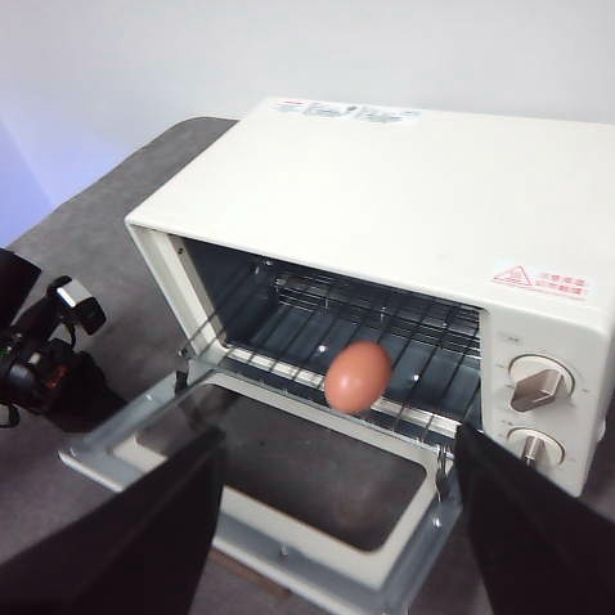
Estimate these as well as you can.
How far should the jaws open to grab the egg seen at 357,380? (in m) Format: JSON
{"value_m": 0.044}
